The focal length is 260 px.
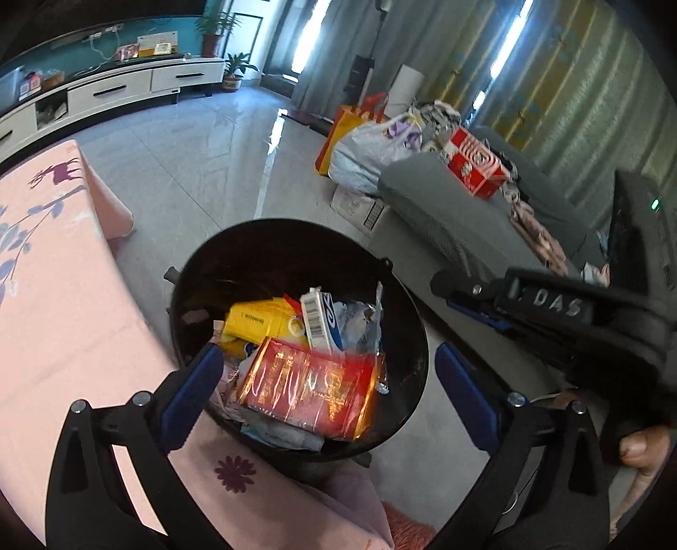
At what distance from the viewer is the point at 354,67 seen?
1256 millimetres

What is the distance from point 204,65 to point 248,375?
6.997 ft

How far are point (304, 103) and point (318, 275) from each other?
2.037m

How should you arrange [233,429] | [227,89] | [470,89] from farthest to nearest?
[227,89] > [470,89] > [233,429]

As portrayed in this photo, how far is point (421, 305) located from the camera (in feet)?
2.829

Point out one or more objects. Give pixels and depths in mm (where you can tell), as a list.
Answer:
- black round trash bin (203,275): 208 mm
- red carton (476,165): 585 mm
- yellow pack (258,324): 216 mm
- pink flowered cloth (51,296)
- grey sofa (444,203): 549 mm

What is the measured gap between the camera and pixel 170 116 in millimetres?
1197

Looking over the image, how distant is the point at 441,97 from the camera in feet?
4.204

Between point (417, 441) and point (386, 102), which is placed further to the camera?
point (386, 102)

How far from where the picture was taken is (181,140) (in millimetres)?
1054

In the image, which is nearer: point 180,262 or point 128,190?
point 180,262

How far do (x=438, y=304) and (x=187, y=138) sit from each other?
137.2cm

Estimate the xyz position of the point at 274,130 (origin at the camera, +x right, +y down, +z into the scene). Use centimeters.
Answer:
(-33.9, -87.5, 141.8)

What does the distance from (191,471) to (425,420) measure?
689mm

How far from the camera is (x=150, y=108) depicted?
3.977 feet

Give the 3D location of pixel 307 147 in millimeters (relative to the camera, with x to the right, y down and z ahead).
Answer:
(-124, -730, 1391)

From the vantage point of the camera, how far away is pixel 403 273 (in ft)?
2.402

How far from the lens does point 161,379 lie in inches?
5.37
